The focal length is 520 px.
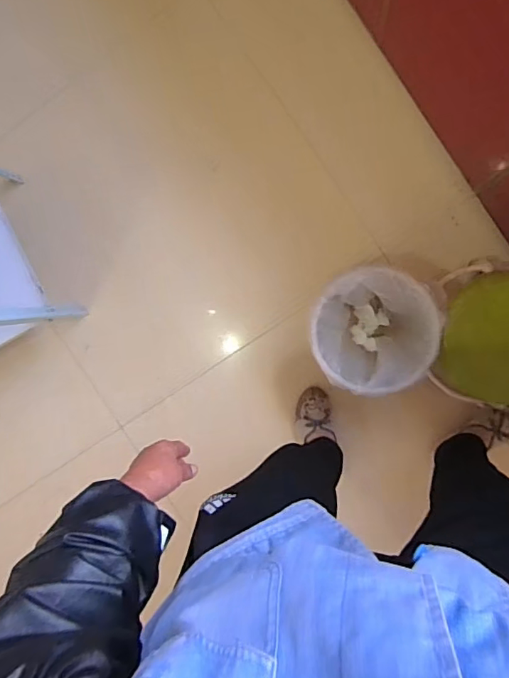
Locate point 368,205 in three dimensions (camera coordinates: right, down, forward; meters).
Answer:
(0.283, -0.331, 1.284)

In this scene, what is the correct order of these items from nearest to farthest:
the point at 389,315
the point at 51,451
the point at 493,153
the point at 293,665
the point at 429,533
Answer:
1. the point at 293,665
2. the point at 429,533
3. the point at 493,153
4. the point at 389,315
5. the point at 51,451

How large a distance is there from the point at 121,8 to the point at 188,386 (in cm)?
93.7

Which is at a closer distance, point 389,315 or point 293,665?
point 293,665

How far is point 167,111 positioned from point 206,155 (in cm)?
13.8

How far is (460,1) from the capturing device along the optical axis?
0.81m

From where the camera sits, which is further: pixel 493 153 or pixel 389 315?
pixel 389 315

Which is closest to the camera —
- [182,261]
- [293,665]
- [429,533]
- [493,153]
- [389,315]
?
[293,665]

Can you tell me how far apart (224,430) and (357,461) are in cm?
33.9

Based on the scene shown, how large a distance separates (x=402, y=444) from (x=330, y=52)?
940 millimetres

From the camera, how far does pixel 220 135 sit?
4.275 feet

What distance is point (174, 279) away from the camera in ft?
4.47

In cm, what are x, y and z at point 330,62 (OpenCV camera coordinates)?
(18.0, -64.9, 121.5)

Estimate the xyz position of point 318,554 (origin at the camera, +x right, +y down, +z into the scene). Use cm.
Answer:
(4.2, 14.3, 34.3)

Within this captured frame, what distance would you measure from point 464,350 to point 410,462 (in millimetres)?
317

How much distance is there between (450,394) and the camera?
1158mm

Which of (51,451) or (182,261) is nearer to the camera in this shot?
(182,261)

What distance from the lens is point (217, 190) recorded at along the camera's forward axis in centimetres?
134.0

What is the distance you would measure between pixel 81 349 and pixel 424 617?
45.98 inches

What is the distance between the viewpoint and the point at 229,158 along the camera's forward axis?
4.328ft

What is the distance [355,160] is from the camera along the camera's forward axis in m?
1.27

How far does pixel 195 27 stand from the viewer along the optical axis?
123.0cm

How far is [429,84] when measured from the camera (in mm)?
1077
